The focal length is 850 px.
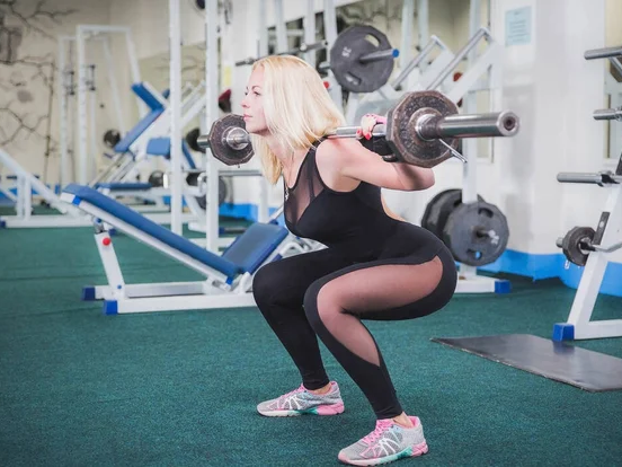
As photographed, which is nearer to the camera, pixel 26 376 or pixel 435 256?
pixel 435 256

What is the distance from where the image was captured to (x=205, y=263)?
3803 millimetres

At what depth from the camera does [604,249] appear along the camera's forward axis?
10.6 feet

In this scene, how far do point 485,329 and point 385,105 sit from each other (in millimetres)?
1773

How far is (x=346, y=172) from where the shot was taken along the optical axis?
1.89 m

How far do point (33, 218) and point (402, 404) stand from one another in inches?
263

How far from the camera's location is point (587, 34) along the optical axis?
14.9ft

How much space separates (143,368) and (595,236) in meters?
1.76

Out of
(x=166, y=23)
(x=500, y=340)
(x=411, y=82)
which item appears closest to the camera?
(x=500, y=340)

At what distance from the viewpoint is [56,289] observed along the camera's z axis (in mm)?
4556

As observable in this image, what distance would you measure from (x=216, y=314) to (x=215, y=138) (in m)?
1.51

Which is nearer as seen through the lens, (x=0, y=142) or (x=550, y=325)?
(x=550, y=325)

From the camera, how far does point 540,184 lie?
4.68m

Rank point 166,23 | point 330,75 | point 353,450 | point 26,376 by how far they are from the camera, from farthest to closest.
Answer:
point 166,23, point 330,75, point 26,376, point 353,450

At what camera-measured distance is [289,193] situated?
2092 mm

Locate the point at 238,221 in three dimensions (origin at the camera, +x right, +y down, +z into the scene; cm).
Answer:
(-75, -12, 883)

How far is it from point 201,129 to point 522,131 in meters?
4.40

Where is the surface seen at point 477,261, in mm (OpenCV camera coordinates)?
(860, 143, 4391)

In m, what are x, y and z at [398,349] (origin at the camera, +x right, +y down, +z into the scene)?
(0.32, 0.43, 3.13)

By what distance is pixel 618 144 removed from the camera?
15.0 feet

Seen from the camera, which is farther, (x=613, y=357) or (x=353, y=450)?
(x=613, y=357)

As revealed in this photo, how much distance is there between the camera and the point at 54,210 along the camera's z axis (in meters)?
10.2

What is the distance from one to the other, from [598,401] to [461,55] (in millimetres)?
2375
